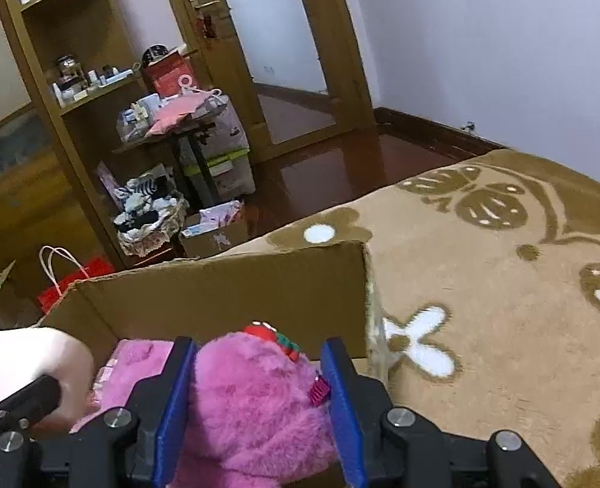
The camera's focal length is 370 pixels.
Please tell me the depth of the spot at pixel x=547, y=79 as seen from the camera. A rough figure will do. Reply in plain English. -> Looks like 38in.
For the spot at pixel x=346, y=189 and the spot at pixel x=91, y=204, whose distance to the camera is larger? Reply in plain English. -> I think the spot at pixel x=346, y=189.
I need the actual distance from the spot at pixel x=346, y=189 to the spot at pixel x=426, y=60, not the on-screen one. A rough figure will do. Reply in plain English. -> Around 30in.
i need the depth for the spot at pixel x=209, y=76
A rough figure will do. Reply in plain English. -> 66in.
From the camera, how far is the spot at pixel x=258, y=438? A rough figure will do. Reply in plain English. -> Approximately 4in.
So how far away from us is the spot at pixel x=426, y=60 in this picture? A rough figure will do. Reply in plain English. -> Estimated at 60in.
If you stretched a string from the spot at pixel x=547, y=79 straight to the spot at pixel x=381, y=475, how long would it be? A rough figure will do. Reply in plain English. -> It comes to 54in.
Taking depth into account, what's the distance between the spot at pixel x=91, y=204 and the spot at pixel x=258, y=438? A rough figure will do. Reply in plain English. -> That's roughly 53in.
